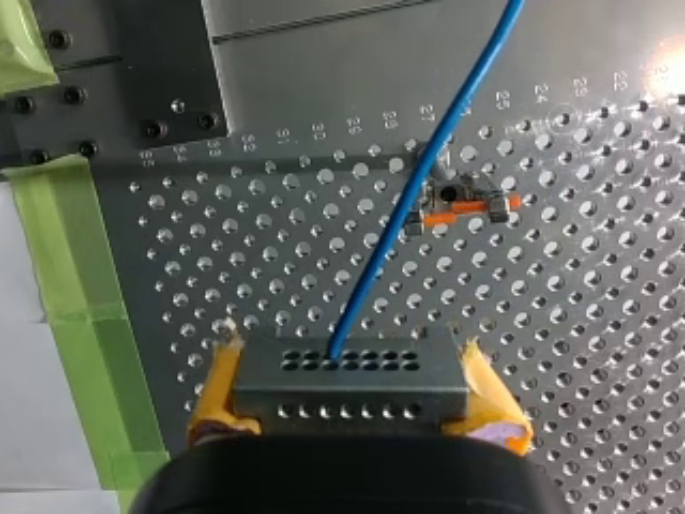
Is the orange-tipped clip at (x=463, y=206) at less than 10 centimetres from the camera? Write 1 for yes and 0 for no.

0

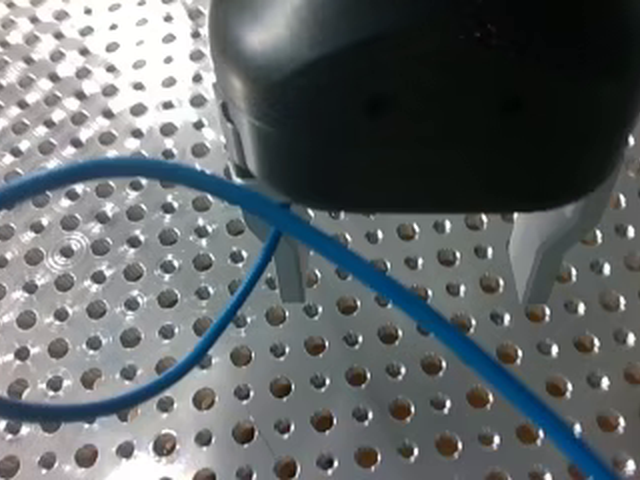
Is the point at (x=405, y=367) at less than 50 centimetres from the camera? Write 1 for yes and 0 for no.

1

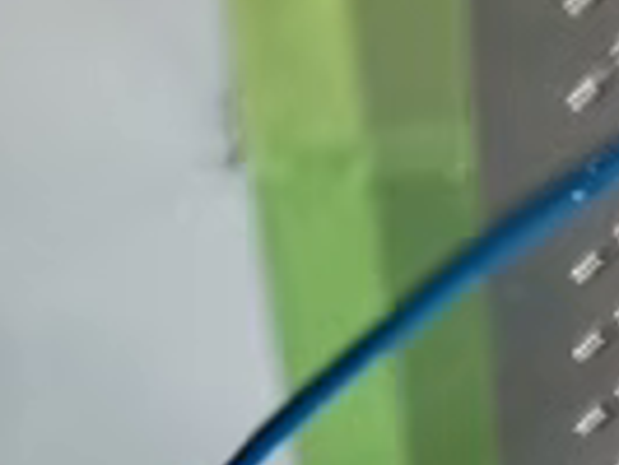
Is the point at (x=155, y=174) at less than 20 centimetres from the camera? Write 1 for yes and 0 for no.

0

